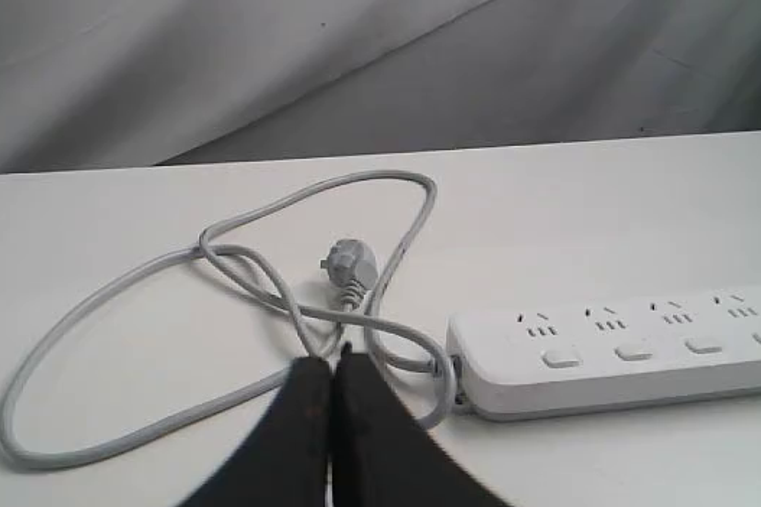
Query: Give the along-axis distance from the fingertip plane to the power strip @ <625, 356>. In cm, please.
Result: About 23.2 cm
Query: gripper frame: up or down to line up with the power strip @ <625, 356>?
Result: Down
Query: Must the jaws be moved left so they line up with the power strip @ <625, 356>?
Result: Nope
